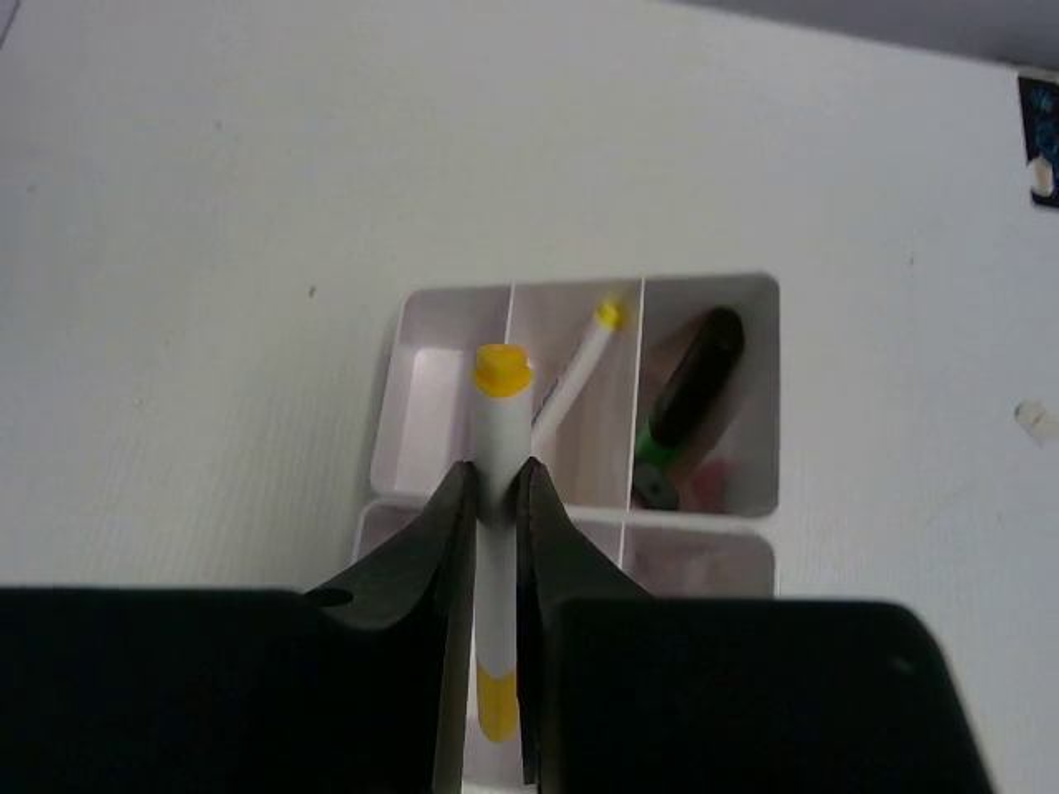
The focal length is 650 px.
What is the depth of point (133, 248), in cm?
35.3
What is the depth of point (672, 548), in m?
0.25
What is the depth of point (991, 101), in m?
0.45
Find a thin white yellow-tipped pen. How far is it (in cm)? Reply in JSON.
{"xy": [502, 404], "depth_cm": 12.8}
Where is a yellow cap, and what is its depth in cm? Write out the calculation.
Position in the image: (502, 368)
Endpoints: (475, 371), (531, 371)
Size in the image = 531 − 475 = 56 px
True size ≈ 1.1 cm
Depth = focal length × true size ÷ size in the image = 650 × 1.1 ÷ 56 = 12.8 cm
